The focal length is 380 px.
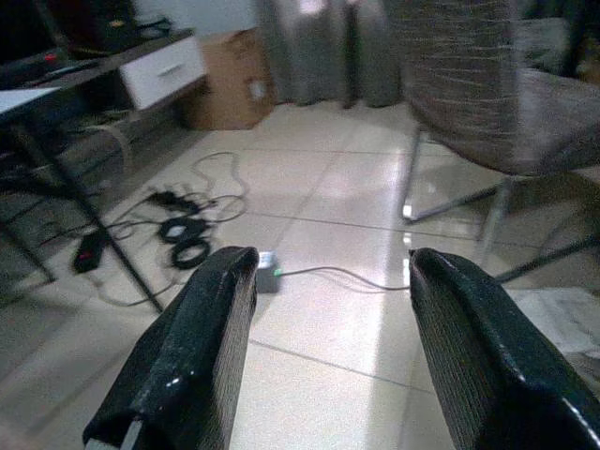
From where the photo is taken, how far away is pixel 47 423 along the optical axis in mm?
943

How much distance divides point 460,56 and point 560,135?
302 millimetres

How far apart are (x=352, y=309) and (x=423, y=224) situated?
411 millimetres

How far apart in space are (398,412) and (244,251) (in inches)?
34.52

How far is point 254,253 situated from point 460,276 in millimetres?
48

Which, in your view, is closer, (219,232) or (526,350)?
(526,350)

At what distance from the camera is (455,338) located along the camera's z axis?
0.077 m

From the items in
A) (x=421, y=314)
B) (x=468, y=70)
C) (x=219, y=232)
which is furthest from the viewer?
(x=219, y=232)

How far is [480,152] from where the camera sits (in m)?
0.861

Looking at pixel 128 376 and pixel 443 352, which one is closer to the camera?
pixel 128 376

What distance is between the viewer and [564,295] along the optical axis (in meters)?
0.884

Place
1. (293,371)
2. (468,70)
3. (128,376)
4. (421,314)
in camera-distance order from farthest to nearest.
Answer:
1. (293,371)
2. (468,70)
3. (421,314)
4. (128,376)

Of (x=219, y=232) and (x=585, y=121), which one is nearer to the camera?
(x=585, y=121)

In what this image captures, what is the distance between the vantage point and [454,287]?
0.078 m

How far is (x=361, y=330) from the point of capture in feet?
3.292

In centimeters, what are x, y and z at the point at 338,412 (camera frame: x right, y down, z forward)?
(7.5, 41.8, 86.0)

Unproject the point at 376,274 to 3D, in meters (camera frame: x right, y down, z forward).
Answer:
(0.212, 0.141, 1.139)

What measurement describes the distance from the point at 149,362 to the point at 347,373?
933 mm

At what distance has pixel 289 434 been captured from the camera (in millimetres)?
842

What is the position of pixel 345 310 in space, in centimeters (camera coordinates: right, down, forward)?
(11.1, 23.3, 105.9)

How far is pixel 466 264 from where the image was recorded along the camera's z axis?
86 millimetres

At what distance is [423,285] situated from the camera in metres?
0.097
